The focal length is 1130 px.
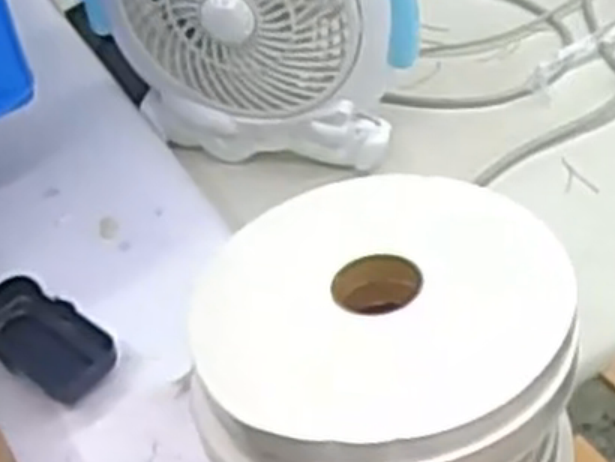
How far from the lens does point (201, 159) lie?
3.070 feet

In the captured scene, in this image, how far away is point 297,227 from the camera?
20.30 inches

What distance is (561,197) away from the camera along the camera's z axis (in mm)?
858

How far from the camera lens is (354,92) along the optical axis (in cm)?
85.9

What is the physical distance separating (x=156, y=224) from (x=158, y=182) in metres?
0.05

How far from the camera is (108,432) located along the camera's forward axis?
26.26 inches

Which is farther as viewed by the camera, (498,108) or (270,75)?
(498,108)

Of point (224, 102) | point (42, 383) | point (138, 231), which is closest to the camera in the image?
point (42, 383)

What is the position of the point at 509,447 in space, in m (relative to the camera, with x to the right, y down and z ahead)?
(0.083, 0.089, 0.454)

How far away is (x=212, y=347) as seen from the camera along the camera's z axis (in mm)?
473

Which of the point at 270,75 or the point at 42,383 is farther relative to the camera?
the point at 270,75

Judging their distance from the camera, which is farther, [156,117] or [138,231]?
[156,117]

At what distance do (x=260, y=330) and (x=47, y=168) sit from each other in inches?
16.73

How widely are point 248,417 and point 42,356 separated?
11.77 inches

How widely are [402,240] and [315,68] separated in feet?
1.17

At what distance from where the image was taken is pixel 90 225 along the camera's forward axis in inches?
31.31

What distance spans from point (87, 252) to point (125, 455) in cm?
17.5

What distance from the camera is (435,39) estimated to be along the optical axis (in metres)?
1.03

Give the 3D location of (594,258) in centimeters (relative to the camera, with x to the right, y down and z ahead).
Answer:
(20.7, 2.0, 80.2)

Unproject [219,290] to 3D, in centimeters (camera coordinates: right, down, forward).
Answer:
(-3.8, 2.6, 49.1)

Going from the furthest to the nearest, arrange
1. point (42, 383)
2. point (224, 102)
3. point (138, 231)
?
1. point (224, 102)
2. point (138, 231)
3. point (42, 383)

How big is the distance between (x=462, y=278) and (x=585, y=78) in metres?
0.53

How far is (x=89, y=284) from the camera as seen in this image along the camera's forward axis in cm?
74.8
